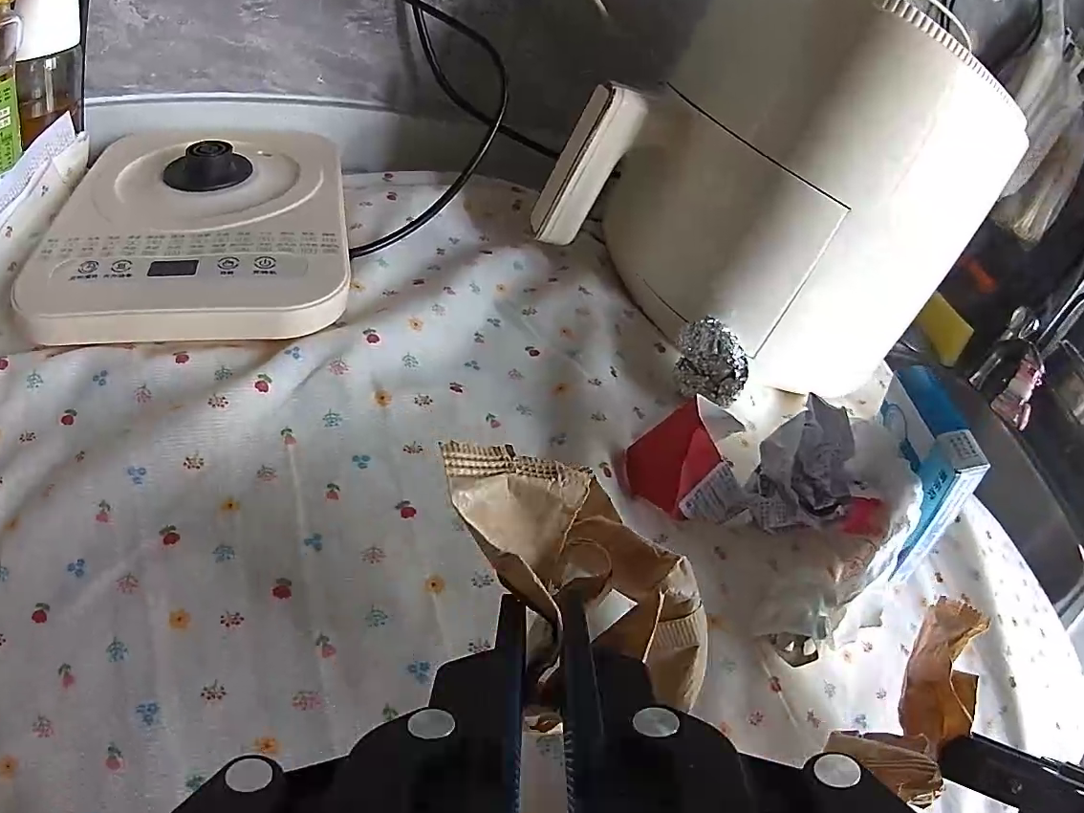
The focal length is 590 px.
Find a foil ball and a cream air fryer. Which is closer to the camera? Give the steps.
Foil ball: pixel (714, 358), depth ~ 29.8 cm
Cream air fryer: pixel (814, 176), depth ~ 24.9 cm
Comparison: 24.9 < 29.8
Closer to the camera: cream air fryer
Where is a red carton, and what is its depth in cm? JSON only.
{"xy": [676, 463], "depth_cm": 24.5}
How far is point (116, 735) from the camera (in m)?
0.13
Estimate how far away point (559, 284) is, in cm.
34.4
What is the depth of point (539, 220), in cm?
34.4
